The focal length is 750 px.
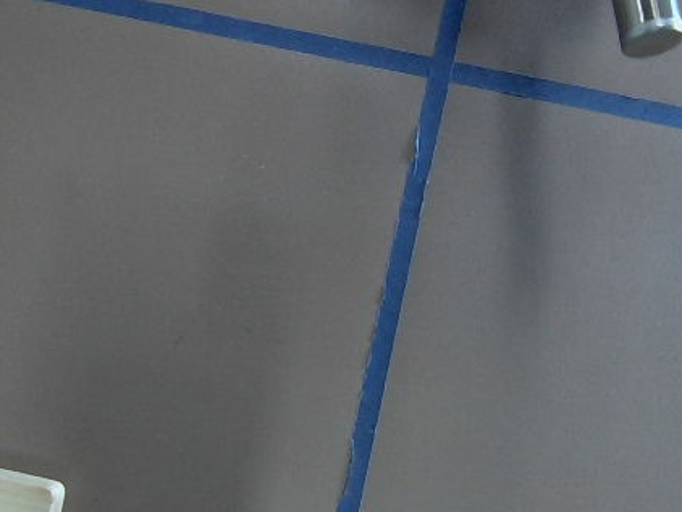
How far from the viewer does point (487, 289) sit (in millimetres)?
356

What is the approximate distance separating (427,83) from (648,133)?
10.8 centimetres

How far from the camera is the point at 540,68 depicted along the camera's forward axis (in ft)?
1.205

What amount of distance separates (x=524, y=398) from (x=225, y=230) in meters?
0.162

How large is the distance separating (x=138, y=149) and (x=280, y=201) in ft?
0.241

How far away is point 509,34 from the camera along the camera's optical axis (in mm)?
368

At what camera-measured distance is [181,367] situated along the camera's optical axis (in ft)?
1.143

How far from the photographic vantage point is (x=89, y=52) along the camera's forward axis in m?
0.362

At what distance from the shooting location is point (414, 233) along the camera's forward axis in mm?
358

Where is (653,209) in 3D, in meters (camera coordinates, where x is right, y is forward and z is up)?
(0.148, 0.362, 0.022)

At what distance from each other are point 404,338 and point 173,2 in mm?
198

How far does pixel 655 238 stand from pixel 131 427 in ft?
0.864

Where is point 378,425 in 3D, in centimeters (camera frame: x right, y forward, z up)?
(1.8, 34.8, -8.0)

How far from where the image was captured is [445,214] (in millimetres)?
359

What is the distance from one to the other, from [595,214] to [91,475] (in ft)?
0.881

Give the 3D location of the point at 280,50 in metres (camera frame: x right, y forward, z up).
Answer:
(-0.030, 0.365, 0.100)

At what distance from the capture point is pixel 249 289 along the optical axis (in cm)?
35.3

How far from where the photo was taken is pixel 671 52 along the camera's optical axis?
37.0cm
